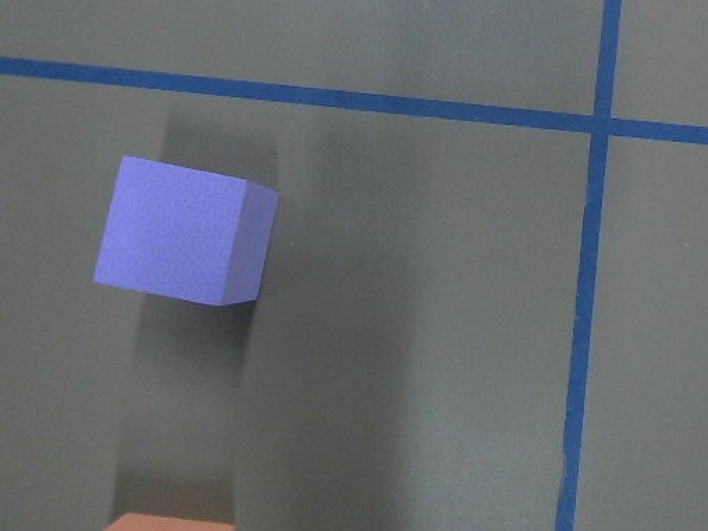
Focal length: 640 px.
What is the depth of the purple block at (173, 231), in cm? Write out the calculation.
Physical size ≈ 7.7 cm
Opposite edges: (109, 218), (265, 250)
Size in the image = √((265 - 109)² + (250 - 218)²) = 159 px
Depth = focal length · physical size / size in the image = 640 · 7.7 / 159 = 31.0 cm
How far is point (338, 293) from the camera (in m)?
0.355
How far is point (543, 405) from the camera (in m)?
0.352
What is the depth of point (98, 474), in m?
0.348
